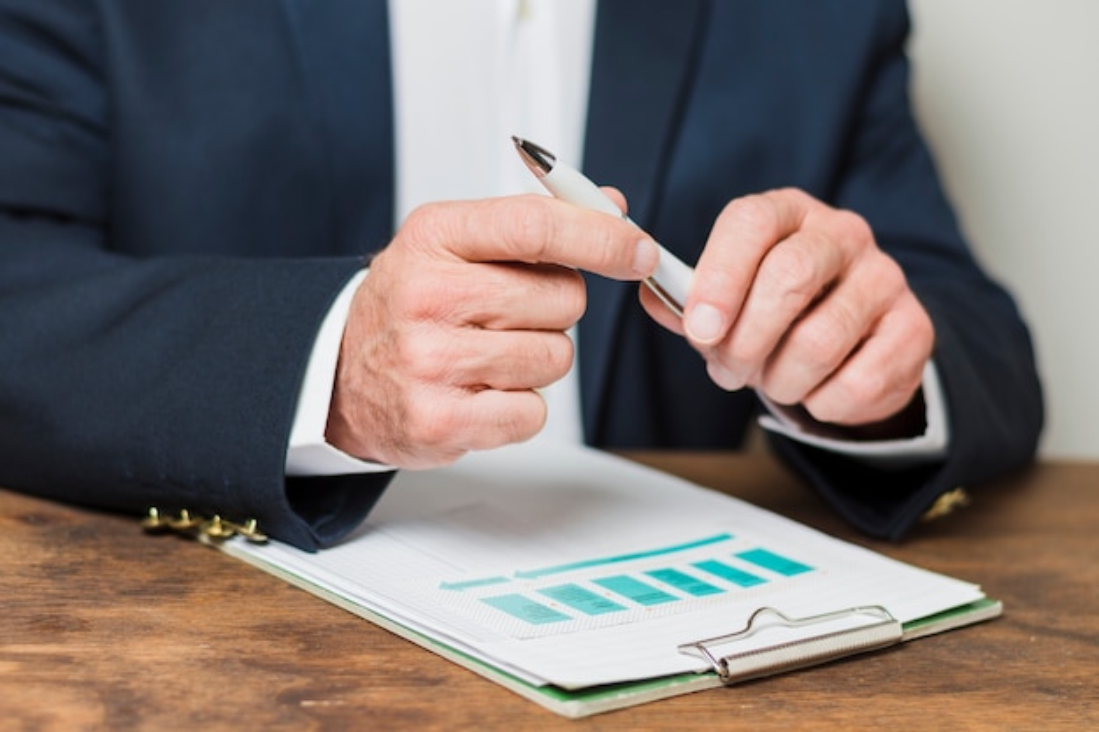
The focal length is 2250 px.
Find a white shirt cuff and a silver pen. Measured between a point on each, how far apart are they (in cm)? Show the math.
White shirt cuff: at (320, 401), depth ≈ 87.9 cm
Silver pen: at (599, 200), depth ≈ 83.7 cm
Difference in the image plane ≈ 13.2 cm
Depth difference = 87.9 - 83.7 = 4.2 cm
Total distance = √(difference in the image plane² + depth difference²) = √(13.2² + 4.2²) = 13.9 cm
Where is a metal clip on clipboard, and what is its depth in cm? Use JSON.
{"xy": [796, 648], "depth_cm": 77.8}
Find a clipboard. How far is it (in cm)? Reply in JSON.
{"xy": [592, 555], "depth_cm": 87.5}
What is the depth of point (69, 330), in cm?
96.4
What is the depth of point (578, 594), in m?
0.823
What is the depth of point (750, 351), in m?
0.883
